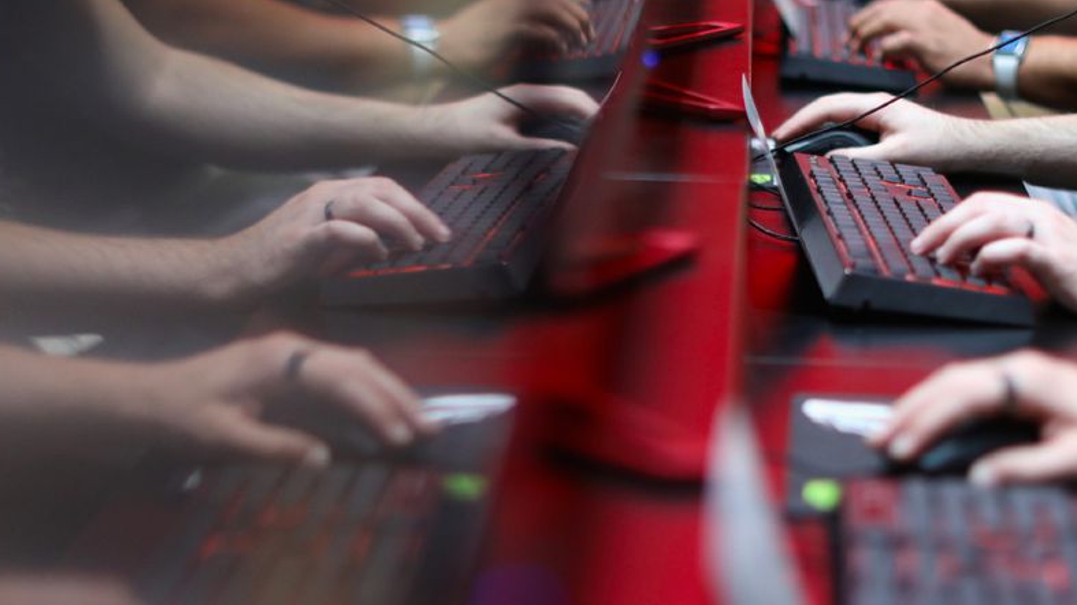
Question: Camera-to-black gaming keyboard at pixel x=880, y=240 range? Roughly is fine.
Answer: 48 inches

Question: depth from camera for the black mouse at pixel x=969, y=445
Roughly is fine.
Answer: 36 inches

